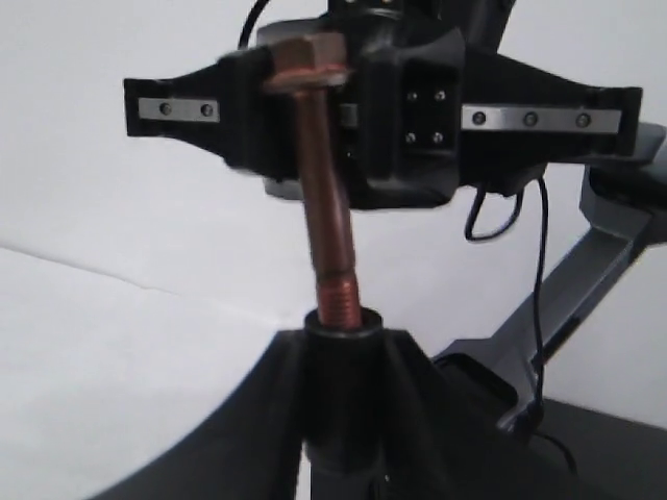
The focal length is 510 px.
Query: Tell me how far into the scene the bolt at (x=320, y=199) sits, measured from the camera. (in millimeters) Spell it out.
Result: one hundred seven millimetres
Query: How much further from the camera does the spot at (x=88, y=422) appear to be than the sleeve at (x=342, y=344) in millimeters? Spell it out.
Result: three hundred ninety millimetres
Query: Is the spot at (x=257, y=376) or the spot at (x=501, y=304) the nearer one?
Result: the spot at (x=257, y=376)
